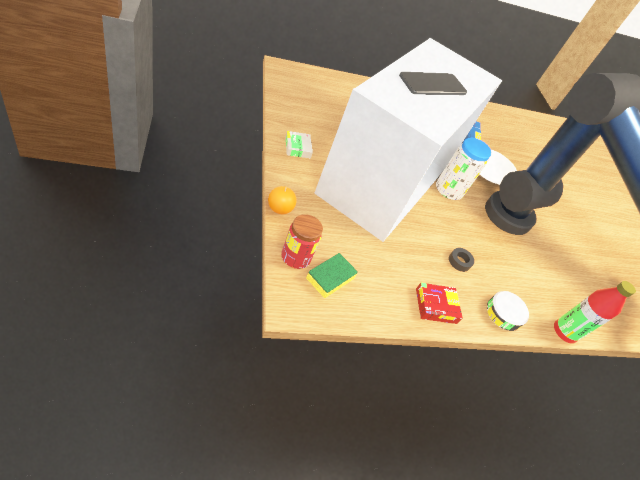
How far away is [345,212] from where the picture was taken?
1.089 meters

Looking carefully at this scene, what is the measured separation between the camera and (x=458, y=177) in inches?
46.23

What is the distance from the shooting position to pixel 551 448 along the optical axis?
6.297 ft

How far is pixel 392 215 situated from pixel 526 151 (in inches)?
28.77

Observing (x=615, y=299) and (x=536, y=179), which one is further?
(x=536, y=179)

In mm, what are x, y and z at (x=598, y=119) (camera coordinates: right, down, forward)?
(565, -245, 944)

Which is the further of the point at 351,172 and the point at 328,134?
the point at 328,134

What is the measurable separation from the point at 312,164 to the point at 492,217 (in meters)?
0.490

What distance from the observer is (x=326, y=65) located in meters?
3.314

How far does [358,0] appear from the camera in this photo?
13.596ft

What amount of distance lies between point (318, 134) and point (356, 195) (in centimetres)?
29.8

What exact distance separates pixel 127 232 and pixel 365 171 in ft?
4.569

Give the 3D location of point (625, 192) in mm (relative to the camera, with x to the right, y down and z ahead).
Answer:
(984, -153, 1497)

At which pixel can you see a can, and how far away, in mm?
(507,311), 996 mm

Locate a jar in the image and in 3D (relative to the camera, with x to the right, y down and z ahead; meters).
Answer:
[302,241], at (-0.034, 0.003, 0.891)

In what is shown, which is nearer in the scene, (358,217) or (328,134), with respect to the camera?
(358,217)

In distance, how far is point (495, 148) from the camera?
4.764 feet

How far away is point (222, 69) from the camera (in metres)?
2.948

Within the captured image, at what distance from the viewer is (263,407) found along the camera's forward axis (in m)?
1.710
